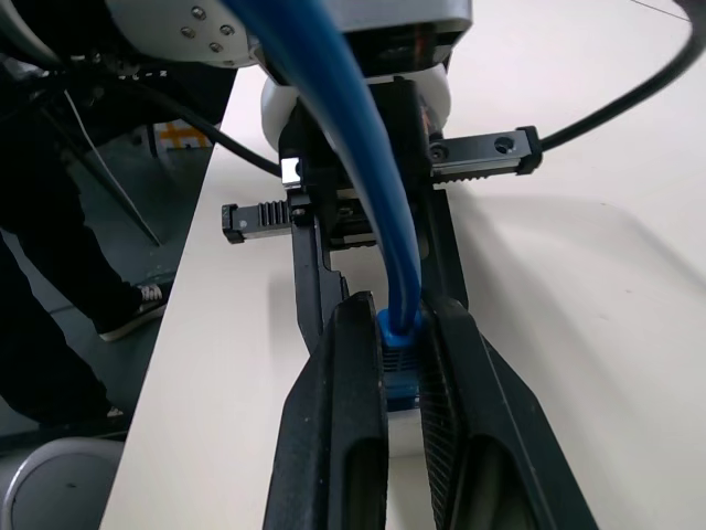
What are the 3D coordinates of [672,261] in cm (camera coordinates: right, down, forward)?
(13.8, -0.2, 18.5)

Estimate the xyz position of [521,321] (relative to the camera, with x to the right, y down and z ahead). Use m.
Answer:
(0.068, 0.022, 0.172)

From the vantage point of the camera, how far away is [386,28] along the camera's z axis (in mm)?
83

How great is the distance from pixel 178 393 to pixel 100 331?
3.488 feet

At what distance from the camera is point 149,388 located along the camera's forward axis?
6.72 inches

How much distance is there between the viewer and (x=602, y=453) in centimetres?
13.4

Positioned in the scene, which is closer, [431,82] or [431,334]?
[431,334]

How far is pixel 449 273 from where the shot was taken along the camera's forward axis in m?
0.126

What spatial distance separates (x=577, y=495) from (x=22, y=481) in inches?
12.09

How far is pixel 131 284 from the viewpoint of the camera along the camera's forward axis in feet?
3.896

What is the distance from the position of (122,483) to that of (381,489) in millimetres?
124

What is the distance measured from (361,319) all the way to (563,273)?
0.141 m

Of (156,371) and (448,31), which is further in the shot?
(156,371)

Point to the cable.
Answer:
[363, 166]

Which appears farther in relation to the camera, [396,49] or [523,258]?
[523,258]

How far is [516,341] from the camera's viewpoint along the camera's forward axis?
0.545ft

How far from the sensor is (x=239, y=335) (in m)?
0.184

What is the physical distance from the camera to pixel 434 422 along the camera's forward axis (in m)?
0.073
